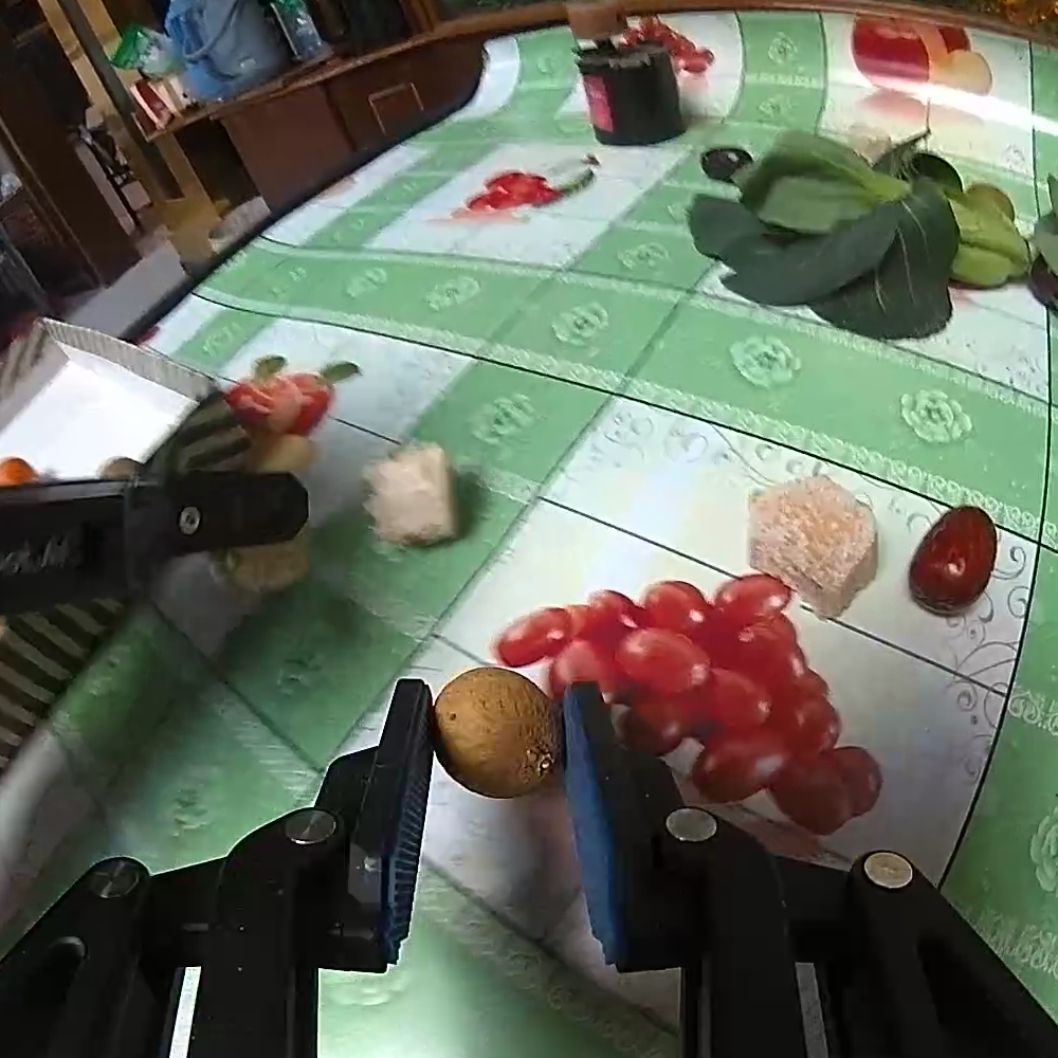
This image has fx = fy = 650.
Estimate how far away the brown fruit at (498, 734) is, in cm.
12.1
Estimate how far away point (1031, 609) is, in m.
0.12
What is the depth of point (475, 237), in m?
0.30
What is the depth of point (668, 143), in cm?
32.2
